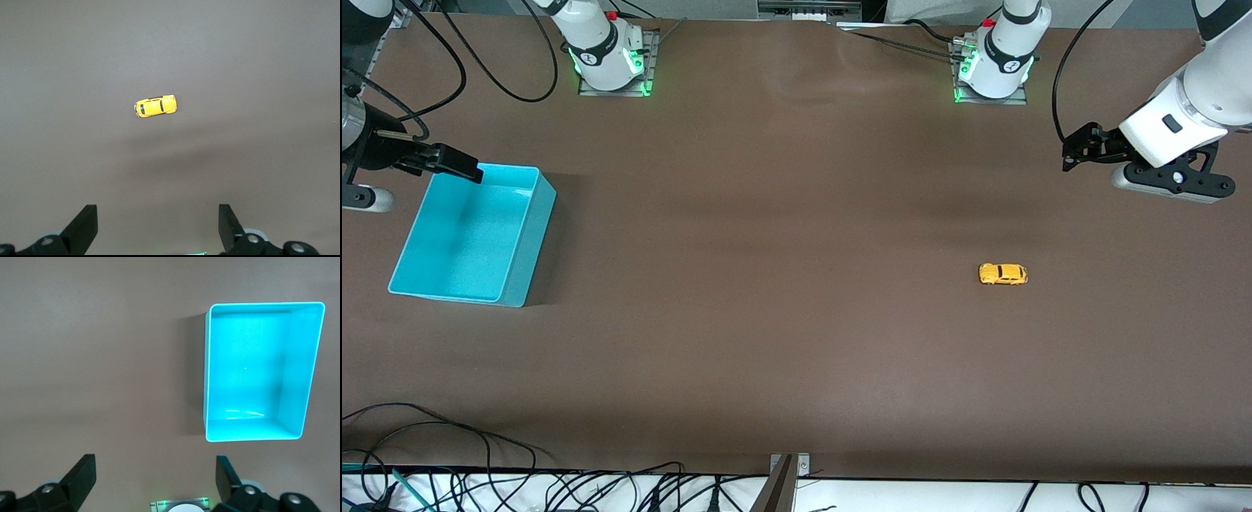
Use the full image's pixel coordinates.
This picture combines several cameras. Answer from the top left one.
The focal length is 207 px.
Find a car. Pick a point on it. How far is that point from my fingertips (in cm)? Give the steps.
Where the fingertips would meet: at (158, 207), depth: about 16.4 cm
Car: at (155, 105), depth: about 51.9 cm
Ahead = object depth - fingertip depth = 51.9 - 16.4 = 35.5 cm
Right of the fingertips: about -3.1 cm
Down from the fingertips: about -12.4 cm
Straight-line distance = sqrt(ahead^2 + right^2 + down^2) = sqrt(35.5^2 + (-3.1)^2 + (-12.4)^2) = 37.7 cm
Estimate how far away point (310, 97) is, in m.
0.55
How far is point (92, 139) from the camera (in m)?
0.57
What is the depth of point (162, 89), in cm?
54.0
